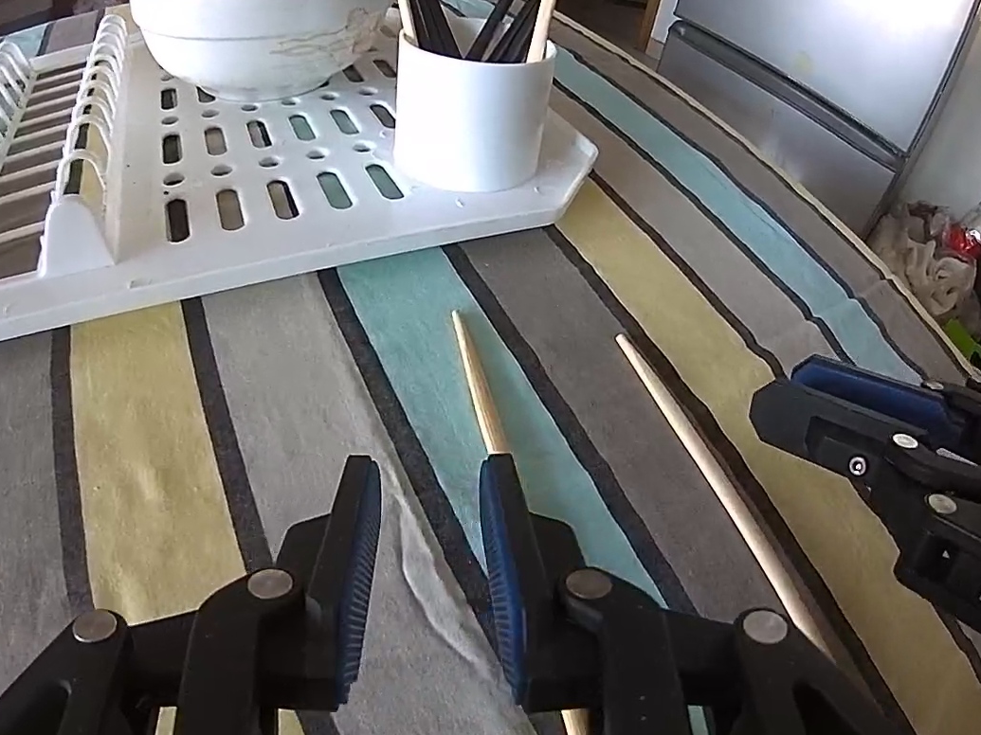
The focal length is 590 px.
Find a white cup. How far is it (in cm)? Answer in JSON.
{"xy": [470, 122], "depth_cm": 22.4}
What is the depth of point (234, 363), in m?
0.184
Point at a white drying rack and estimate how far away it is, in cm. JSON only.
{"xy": [17, 161], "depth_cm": 24.5}
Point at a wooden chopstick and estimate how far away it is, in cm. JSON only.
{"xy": [486, 413], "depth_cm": 18.0}
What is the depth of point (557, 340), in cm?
20.9
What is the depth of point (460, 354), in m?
0.199
